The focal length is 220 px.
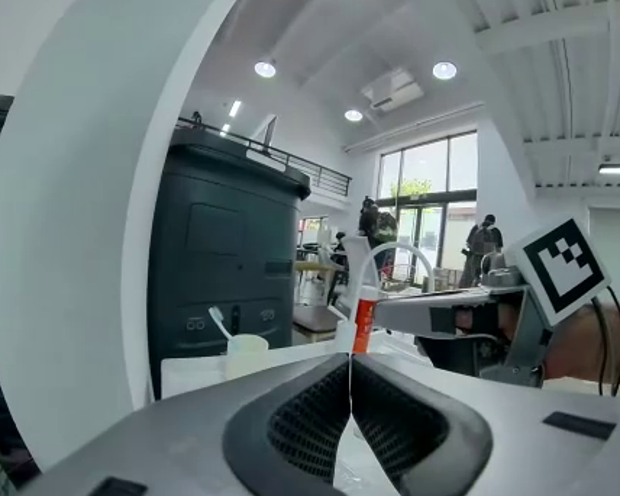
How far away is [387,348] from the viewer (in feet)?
2.191

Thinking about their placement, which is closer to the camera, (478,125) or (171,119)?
(171,119)

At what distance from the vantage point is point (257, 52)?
4188 mm

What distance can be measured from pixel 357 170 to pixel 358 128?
139.4 centimetres

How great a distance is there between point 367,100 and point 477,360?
22.041 feet

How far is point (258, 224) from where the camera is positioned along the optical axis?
0.658 meters

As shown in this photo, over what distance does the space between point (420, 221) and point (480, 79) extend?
4.480 m

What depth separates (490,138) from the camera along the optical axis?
348.6 centimetres

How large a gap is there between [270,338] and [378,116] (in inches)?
270.19

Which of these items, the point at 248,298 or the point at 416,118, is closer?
the point at 248,298

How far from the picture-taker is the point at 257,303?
2.215ft

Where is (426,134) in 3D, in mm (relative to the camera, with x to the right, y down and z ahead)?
(2976, -3029, 4833)

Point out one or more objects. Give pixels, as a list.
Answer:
- red tube [367,321]

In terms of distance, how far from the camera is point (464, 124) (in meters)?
3.956

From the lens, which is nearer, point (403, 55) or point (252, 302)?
point (252, 302)

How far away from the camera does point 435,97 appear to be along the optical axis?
13.864 feet

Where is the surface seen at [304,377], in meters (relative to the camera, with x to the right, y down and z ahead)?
(-0.003, 0.051, 0.080)

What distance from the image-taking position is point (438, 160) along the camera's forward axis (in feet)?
16.126
